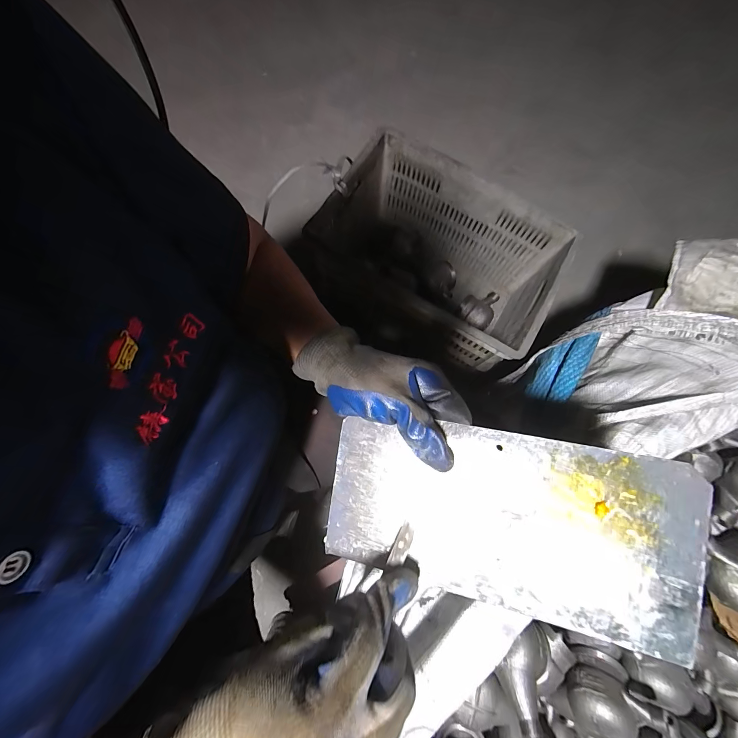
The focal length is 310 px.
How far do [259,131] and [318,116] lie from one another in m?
0.210

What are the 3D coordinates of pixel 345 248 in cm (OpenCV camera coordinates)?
(-4.6, -23.5, 61.2)

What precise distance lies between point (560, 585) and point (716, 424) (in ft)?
0.966

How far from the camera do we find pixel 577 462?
206 mm

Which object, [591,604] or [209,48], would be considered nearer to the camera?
[591,604]

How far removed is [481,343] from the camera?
56.6cm

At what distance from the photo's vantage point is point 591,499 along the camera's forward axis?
0.663ft

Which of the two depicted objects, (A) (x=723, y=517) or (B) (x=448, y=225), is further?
(B) (x=448, y=225)

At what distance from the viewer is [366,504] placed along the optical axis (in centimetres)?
24.5

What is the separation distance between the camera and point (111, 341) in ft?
0.448

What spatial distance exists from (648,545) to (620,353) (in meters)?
0.342

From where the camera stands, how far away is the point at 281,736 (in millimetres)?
139

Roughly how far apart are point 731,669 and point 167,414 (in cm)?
72.5

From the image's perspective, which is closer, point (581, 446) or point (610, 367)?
point (581, 446)

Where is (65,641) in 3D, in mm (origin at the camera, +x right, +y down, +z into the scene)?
(-143, 128, 148)

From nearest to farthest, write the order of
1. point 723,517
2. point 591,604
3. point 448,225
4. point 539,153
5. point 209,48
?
point 591,604 < point 723,517 < point 448,225 < point 539,153 < point 209,48

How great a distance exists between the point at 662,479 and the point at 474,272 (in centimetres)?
75.6

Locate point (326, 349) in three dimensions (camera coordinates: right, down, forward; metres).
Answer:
(-0.033, -0.015, 0.241)

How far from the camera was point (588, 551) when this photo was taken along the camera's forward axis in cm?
20.2

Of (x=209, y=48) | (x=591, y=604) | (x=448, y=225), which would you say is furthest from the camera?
(x=209, y=48)

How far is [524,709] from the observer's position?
0.378m

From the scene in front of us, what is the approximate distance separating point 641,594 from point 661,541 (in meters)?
0.036

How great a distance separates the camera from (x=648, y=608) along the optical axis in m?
0.191
